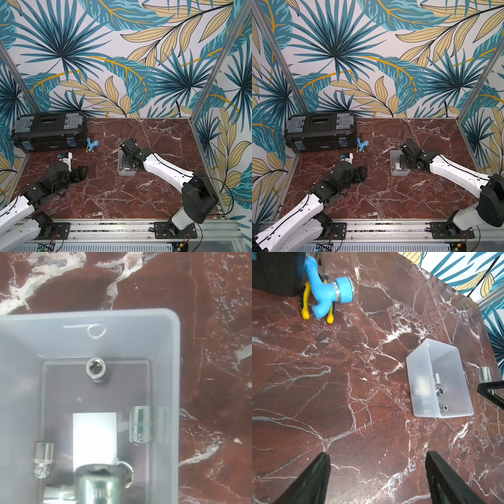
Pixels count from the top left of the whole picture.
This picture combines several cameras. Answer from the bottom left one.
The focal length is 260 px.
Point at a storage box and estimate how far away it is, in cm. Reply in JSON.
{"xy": [80, 316], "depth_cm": 14.2}
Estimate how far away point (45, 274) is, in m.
0.224
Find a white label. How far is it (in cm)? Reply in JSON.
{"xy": [92, 437], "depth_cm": 21.0}
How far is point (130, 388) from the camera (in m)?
0.207
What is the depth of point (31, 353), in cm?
20.0
